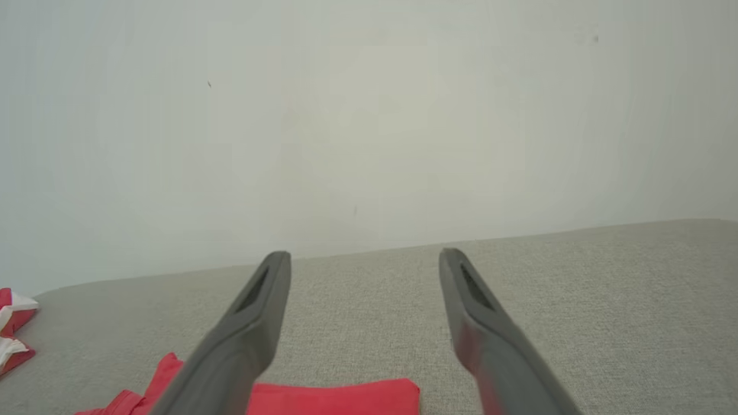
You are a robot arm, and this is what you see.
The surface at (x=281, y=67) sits six hundred three millimetres from the camera.
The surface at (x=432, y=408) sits two hundred thirty-one millimetres from the camera.
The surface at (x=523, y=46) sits five hundred forty millimetres from the camera.
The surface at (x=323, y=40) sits five hundred eighty-two millimetres from the camera.
